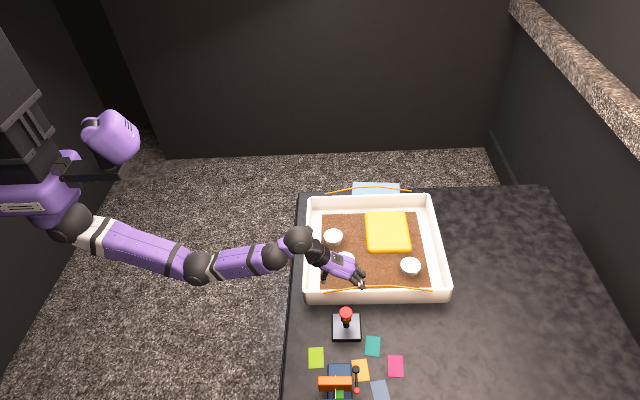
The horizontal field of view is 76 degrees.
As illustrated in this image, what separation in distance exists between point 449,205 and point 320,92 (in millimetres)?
1638

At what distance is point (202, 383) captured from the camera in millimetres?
2287

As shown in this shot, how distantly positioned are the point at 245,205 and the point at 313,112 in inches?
38.01

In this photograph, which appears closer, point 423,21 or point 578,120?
point 578,120

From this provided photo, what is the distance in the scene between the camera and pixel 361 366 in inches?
60.46

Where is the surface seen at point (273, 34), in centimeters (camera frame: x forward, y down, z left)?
(299.5, -121.4, 34.1)

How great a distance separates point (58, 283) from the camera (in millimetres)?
2861

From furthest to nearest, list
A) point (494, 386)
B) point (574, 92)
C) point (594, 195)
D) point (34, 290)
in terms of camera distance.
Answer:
point (34, 290) > point (574, 92) > point (594, 195) > point (494, 386)

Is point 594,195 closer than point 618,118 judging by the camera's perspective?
No

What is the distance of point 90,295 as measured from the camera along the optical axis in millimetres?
2769

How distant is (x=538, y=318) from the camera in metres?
1.634

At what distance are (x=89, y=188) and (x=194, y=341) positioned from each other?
1653mm

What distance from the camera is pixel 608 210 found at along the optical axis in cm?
200.3

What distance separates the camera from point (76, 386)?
2321 millimetres

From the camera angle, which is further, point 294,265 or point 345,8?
point 345,8

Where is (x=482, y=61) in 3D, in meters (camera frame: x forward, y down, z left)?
(3.104, -1.053, -1.236)

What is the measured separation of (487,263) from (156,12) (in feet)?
8.947

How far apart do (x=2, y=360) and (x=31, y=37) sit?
2048mm

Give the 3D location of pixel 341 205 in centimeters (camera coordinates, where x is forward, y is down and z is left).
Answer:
(211.4, 2.8, -11.1)

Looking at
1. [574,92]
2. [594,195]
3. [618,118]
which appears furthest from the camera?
[574,92]

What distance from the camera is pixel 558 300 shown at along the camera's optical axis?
1.686 meters

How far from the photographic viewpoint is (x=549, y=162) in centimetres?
256.0

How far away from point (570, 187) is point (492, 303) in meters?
1.081
